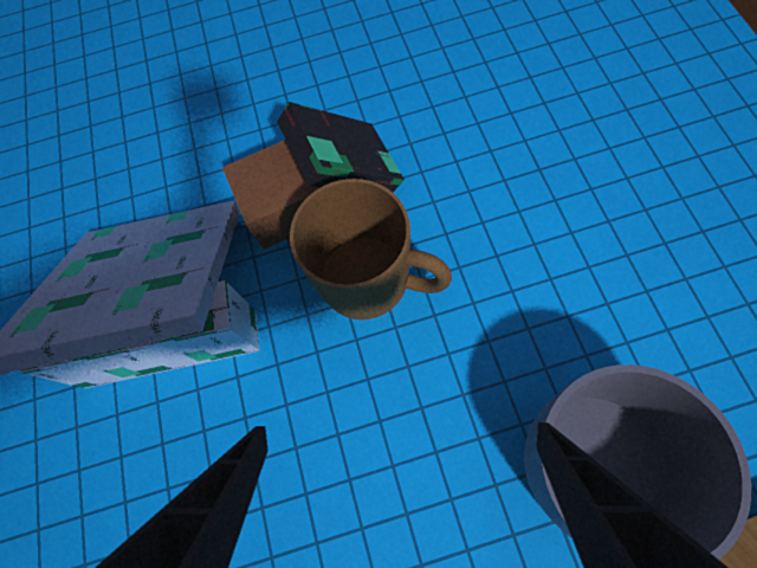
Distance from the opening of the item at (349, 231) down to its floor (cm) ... 7
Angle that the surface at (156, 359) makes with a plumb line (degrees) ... 0
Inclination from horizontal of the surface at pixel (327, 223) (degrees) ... 87
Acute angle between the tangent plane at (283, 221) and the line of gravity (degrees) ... 0
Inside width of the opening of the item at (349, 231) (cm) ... 7
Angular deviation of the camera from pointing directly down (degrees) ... 21
